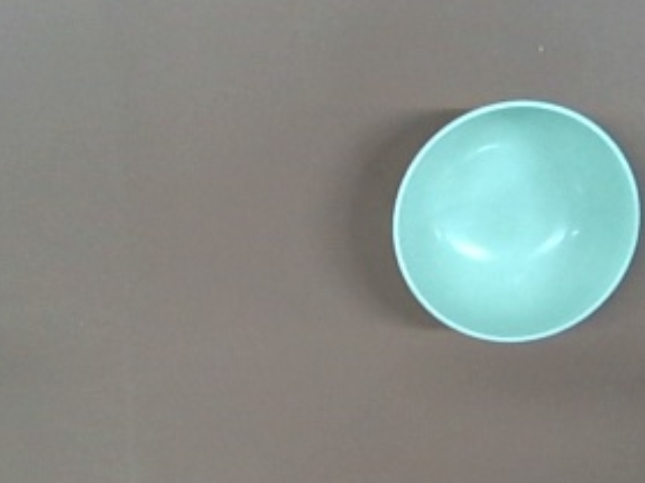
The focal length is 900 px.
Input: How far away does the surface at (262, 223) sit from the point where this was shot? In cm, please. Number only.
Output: 54.9
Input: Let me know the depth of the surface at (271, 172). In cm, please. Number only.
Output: 54.1
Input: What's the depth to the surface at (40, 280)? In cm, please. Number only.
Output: 56.1
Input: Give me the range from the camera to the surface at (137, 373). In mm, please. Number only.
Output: 575
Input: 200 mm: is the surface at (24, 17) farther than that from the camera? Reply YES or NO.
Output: YES
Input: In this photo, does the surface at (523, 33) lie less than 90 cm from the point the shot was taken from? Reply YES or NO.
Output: YES
